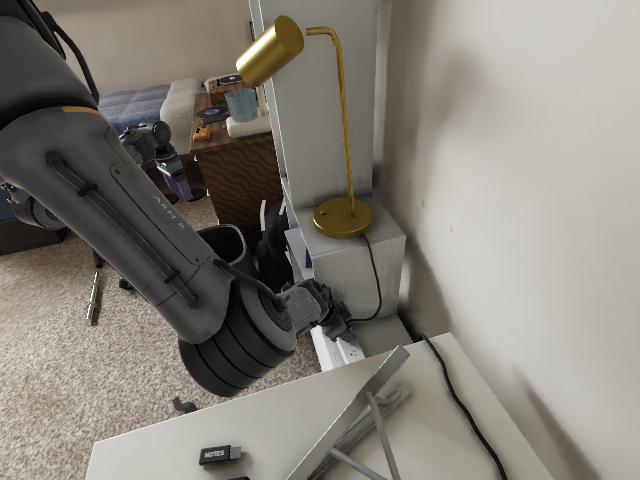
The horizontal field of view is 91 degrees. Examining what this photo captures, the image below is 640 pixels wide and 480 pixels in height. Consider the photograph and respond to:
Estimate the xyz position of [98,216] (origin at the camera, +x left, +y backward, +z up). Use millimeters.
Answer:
(177, -252, 19)

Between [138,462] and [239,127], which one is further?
[239,127]

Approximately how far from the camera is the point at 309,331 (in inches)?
55.64

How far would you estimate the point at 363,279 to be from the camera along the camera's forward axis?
31.29 inches

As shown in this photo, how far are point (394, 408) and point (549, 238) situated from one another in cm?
30.4

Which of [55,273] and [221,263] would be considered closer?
[221,263]

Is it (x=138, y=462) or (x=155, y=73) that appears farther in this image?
(x=155, y=73)

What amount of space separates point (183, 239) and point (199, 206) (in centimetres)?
215.1

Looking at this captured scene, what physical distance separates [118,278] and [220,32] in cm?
226.6

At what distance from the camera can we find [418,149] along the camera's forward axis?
2.088 feet

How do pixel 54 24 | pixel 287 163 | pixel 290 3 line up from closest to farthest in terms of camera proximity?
pixel 54 24, pixel 290 3, pixel 287 163

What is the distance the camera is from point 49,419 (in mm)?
1207

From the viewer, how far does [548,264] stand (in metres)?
0.40

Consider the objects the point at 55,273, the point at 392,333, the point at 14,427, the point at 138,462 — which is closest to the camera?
the point at 138,462

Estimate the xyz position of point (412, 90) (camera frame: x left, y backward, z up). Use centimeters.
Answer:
(-17.8, -60.7, 28.8)

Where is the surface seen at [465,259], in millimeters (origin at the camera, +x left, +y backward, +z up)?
(-263, -569, -35)

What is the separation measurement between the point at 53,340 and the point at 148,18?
2525 millimetres

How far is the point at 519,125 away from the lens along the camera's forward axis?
0.39 meters

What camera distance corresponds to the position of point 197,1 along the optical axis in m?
2.58

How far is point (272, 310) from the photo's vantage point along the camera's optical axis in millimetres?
312

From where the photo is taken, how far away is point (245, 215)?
5.418 ft

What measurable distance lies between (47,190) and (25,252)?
2.46 metres

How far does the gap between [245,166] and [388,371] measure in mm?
1301
